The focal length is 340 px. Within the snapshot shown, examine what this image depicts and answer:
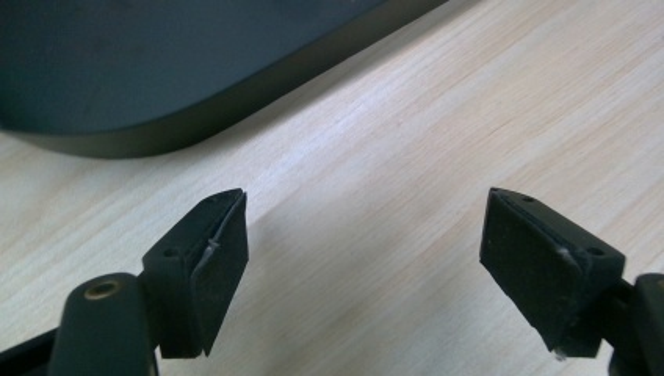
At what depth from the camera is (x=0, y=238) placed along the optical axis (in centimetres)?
11.8

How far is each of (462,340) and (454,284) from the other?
2.1 centimetres

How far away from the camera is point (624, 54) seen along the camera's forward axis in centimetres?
15.2

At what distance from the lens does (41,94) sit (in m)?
0.126

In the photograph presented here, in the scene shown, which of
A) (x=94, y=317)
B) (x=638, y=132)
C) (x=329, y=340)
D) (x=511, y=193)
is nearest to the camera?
(x=94, y=317)

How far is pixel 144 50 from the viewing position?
0.132 m

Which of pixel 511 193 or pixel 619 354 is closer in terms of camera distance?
pixel 619 354

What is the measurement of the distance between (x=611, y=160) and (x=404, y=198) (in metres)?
0.093

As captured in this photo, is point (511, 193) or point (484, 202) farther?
point (484, 202)

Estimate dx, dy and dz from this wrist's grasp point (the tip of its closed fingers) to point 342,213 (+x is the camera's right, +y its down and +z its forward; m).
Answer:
(-0.006, 0.002, 0.017)

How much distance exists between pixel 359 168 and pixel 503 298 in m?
0.075

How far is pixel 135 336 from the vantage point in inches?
2.04

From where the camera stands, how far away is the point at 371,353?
124 mm

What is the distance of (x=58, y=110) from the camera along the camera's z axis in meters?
0.125

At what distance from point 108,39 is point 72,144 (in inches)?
1.95

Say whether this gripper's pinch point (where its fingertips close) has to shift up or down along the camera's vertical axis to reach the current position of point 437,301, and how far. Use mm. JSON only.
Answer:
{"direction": "down", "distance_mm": 36}

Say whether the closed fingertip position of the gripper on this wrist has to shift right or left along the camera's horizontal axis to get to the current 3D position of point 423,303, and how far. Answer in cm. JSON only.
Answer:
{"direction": "right", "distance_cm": 2.5}

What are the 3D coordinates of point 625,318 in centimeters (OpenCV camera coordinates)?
(5.5, 2.4, 6.3)

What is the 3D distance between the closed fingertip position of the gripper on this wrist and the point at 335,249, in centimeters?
2.3

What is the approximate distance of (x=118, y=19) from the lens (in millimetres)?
132

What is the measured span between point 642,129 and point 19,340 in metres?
0.256

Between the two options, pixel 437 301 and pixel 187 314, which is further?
pixel 437 301

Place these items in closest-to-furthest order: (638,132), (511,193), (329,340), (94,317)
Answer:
(94,317) → (511,193) → (329,340) → (638,132)

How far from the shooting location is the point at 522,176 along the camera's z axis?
0.139 metres

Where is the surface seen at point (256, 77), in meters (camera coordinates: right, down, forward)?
(-0.024, -0.035, 0.107)

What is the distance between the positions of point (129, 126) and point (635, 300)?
0.126m

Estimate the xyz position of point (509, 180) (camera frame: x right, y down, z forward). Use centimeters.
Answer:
(7.3, -0.3, 13.9)
